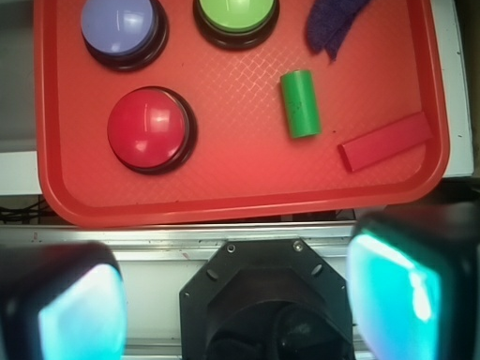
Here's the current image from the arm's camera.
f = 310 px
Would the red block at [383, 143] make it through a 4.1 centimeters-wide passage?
Yes

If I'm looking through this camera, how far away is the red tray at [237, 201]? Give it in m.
0.302 meters

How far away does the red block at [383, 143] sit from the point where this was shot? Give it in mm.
303 millimeters

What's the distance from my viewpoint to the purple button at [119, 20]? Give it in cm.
28.0 centimeters

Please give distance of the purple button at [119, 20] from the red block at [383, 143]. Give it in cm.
27.9 centimeters

